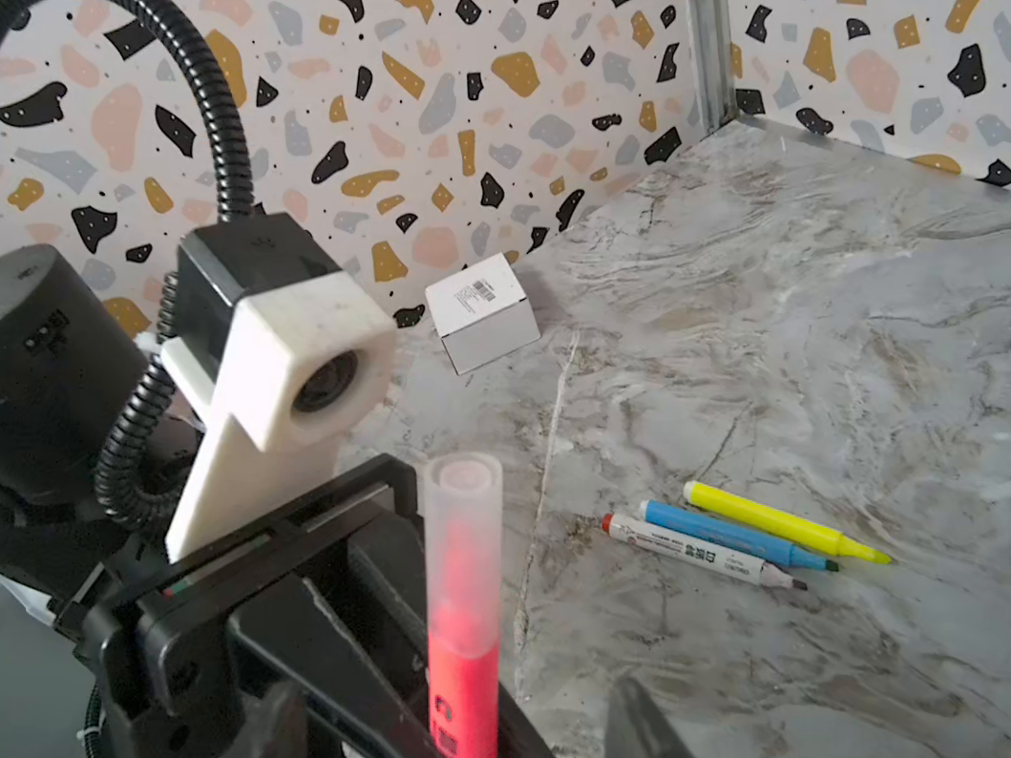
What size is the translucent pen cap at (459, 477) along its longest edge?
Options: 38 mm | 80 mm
38 mm

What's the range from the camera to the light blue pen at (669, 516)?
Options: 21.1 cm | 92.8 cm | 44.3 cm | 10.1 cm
44.3 cm

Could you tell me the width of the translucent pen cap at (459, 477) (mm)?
14 mm

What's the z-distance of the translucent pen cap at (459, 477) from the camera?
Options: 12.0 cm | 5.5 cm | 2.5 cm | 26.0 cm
12.0 cm

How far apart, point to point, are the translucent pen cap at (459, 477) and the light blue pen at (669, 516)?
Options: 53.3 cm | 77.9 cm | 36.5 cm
36.5 cm

